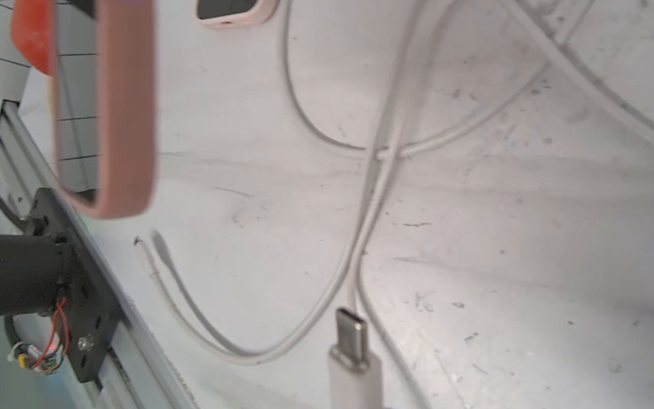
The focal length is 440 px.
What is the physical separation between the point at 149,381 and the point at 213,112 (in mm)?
183

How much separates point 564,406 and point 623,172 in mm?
80

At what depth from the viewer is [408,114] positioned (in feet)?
0.66

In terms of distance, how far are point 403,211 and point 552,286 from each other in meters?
0.07

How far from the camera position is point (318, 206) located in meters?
0.23

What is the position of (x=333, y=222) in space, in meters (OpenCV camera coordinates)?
(0.004, 0.008, 0.226)

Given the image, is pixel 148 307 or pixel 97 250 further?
pixel 97 250

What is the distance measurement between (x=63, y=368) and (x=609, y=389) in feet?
1.38

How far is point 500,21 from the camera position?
0.18m

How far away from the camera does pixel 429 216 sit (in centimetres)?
19.1

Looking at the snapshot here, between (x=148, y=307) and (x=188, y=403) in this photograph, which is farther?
(x=148, y=307)

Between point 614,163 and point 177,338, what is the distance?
273 millimetres

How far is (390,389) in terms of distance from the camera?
196 mm

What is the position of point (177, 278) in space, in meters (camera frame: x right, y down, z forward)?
(-0.102, 0.047, 0.310)

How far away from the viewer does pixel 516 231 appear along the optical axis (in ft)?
0.55

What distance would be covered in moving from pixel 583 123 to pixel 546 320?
70 millimetres

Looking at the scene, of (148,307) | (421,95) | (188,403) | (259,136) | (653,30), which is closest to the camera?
(653,30)

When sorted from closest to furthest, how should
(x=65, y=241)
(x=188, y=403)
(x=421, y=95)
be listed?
(x=421, y=95)
(x=188, y=403)
(x=65, y=241)

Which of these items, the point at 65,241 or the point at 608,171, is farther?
the point at 65,241

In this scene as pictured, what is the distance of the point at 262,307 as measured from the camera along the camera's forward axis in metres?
0.25

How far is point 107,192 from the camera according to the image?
8.6cm

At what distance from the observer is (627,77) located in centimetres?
14.5

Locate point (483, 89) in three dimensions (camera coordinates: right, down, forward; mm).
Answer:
(67, -46, 180)
